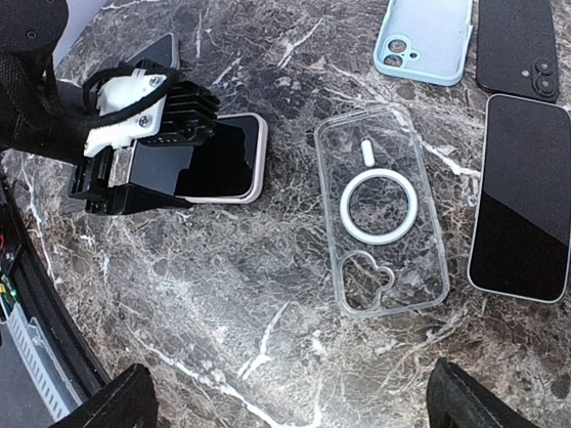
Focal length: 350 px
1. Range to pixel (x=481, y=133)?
about 22.6 centimeters
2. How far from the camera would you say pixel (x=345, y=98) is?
about 27.5 centimeters
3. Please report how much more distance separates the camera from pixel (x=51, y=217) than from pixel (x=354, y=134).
about 12.7 centimeters
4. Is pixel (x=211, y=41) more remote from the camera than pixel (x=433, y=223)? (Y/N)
Y
